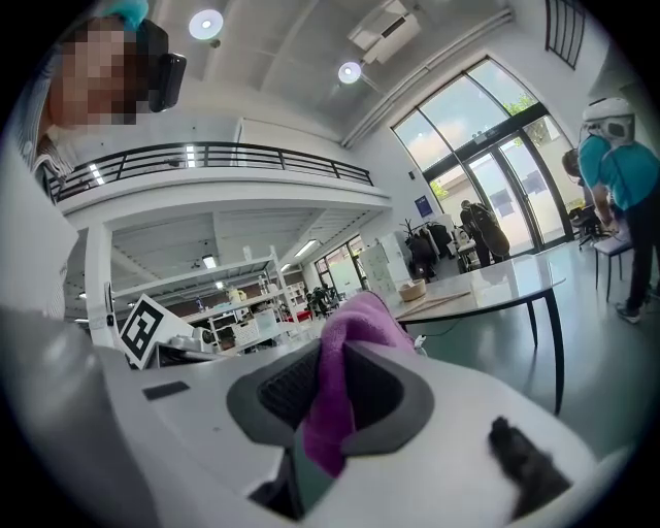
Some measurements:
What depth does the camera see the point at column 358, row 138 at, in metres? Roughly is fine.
About 3.94 m
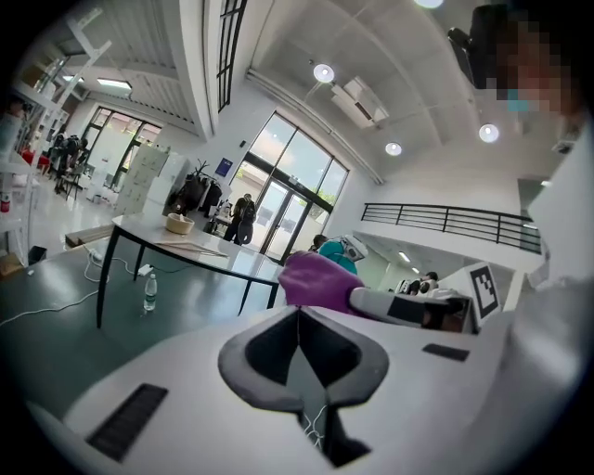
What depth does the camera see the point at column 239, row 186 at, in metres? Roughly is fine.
About 3.81 m
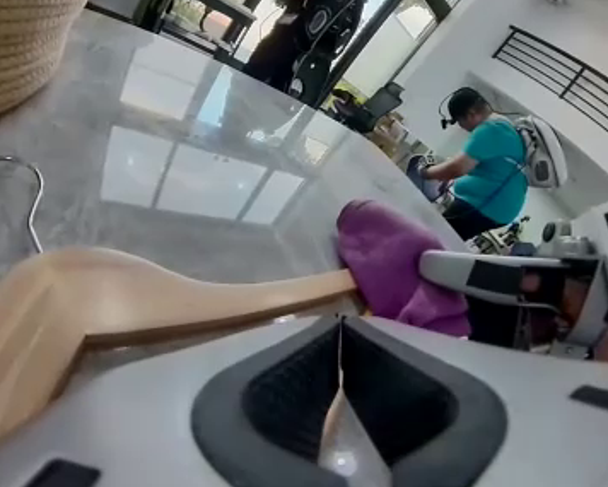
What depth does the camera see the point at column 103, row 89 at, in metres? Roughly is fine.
About 0.19 m
